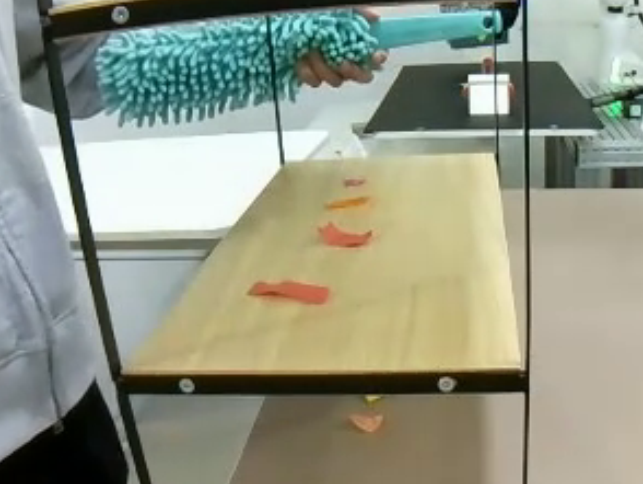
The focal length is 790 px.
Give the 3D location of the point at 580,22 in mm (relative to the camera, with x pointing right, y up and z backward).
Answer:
(1087, 940, -3159)

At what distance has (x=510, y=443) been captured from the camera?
563 millimetres

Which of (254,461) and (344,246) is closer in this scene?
(344,246)

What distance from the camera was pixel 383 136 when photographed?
198.4 cm

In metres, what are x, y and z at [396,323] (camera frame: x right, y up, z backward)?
(0.039, -0.042, -0.407)

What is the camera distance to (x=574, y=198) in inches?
42.22

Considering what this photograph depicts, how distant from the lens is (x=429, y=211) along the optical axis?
1.884ft

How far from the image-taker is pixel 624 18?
2.54 meters

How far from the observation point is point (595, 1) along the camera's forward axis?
10.209 feet

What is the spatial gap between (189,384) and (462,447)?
0.26m

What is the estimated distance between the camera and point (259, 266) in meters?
0.50

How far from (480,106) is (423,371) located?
6.035ft

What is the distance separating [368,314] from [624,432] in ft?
0.87

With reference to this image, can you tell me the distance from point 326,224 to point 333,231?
0.02 metres

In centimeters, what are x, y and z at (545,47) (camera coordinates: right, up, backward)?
(94.7, 84.0, -322.9)

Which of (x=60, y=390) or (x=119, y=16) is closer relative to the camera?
(x=119, y=16)

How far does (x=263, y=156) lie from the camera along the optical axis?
1.46m

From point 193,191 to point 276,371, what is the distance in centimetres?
95.1

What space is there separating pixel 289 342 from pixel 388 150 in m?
1.62

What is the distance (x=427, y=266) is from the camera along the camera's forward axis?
47.5 cm

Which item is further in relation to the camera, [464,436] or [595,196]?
[595,196]

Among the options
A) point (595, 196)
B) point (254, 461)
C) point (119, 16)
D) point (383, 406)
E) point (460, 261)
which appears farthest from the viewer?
point (595, 196)

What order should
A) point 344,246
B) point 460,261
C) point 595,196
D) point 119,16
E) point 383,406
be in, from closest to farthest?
1. point 119,16
2. point 460,261
3. point 344,246
4. point 383,406
5. point 595,196
